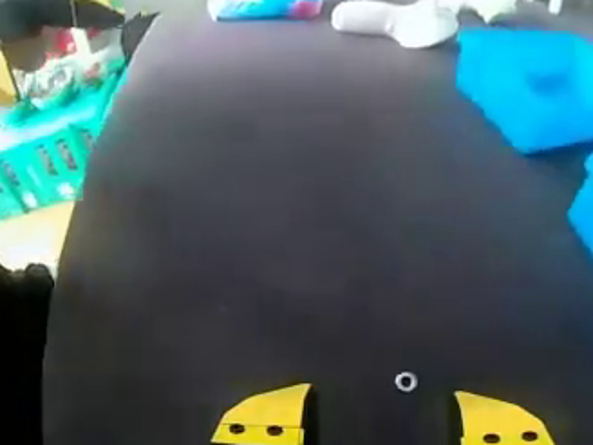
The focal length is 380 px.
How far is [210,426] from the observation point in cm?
15.9

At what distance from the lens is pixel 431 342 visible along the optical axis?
17.3cm

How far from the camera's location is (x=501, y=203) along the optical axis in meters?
0.223

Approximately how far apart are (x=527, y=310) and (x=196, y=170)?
0.228 m

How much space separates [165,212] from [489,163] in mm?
226

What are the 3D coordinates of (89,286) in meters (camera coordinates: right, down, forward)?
(-0.131, 0.039, 0.211)

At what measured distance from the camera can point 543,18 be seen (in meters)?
0.448

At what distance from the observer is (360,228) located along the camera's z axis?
220mm

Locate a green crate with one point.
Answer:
[47, 156]

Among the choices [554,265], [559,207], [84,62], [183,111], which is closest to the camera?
[554,265]

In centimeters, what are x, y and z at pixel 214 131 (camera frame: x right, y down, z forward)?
(-6.6, -6.9, 28.9)

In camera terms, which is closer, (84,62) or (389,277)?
(389,277)

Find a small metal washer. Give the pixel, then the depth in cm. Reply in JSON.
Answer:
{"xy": [405, 382], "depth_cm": 16.3}

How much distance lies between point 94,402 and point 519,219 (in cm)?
27.4

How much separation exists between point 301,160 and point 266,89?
0.100 m

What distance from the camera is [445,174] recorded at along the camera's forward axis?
0.798 ft

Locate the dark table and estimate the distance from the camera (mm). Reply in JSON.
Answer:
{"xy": [264, 237], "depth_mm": 222}

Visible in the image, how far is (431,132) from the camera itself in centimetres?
27.1

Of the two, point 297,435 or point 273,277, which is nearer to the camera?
point 297,435

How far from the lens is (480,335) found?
6.76 inches
